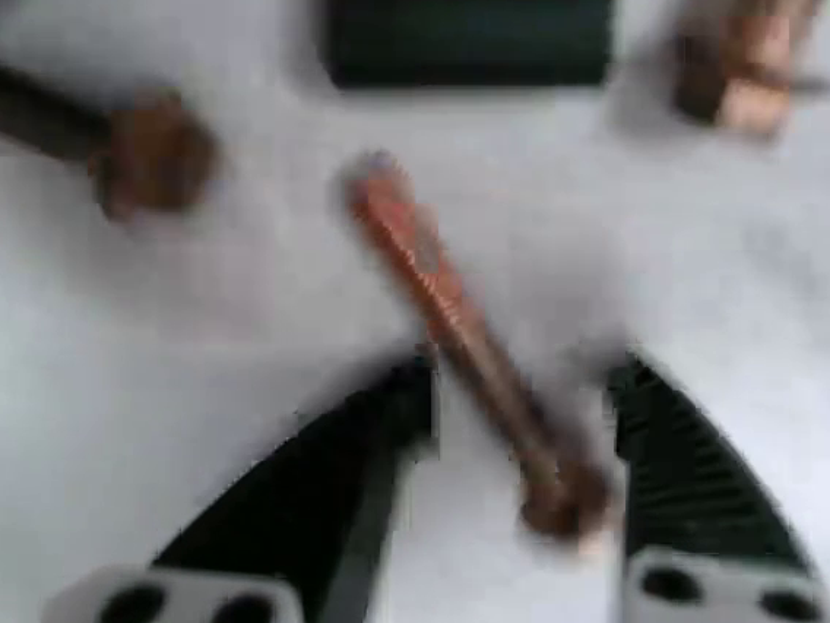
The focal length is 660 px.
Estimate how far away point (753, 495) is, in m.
0.09
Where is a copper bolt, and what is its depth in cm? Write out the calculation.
Location: (459, 325)
Endpoints: (367, 157), (586, 534)
Size in the image = sqrt((586 - 367)^2 + (534 - 157)^2) = 436 px
Physical size ≈ 8.1 cm
Depth = focal length * physical size / size in the image = 660 * 8.1 / 436 = 12.3 cm
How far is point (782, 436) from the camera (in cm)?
12.4
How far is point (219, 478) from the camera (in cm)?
14.3
